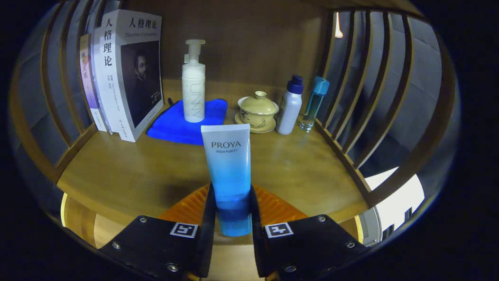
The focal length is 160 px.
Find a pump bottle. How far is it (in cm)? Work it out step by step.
Position in the image: (193, 86)
Endpoints: (181, 80), (205, 80)
Span in pixels = 205 - 181 = 24 px
Physical span ~ 4.1 cm
Distance from the camera = focal length * physical span / span in pixels = 160 * 4.1 / 24 = 27.3 cm
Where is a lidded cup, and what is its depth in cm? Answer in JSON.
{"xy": [258, 111], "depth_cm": 27.6}
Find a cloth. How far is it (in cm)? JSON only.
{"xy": [182, 126], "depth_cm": 27.5}
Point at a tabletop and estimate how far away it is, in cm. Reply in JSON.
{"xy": [138, 171], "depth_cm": 19.4}
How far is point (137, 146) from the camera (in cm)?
24.0
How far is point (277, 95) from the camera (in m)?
0.389
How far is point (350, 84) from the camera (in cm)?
24.0
